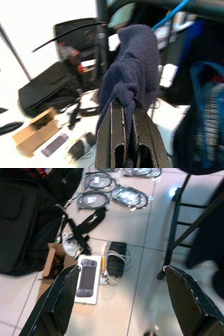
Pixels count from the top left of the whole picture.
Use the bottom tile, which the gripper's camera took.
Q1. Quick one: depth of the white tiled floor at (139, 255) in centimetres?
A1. 78.1 cm

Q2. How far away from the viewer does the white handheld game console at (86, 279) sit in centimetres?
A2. 72.0 cm

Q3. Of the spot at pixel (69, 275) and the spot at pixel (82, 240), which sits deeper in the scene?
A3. The spot at pixel (82, 240)

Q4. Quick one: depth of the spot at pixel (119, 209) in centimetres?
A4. 88.8 cm

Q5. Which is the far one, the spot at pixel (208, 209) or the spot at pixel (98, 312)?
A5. The spot at pixel (98, 312)

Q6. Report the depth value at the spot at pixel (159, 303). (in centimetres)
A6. 69.4 cm

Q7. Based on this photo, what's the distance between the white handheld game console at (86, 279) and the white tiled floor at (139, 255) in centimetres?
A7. 30.8 cm

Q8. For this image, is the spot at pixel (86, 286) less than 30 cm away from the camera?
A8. No

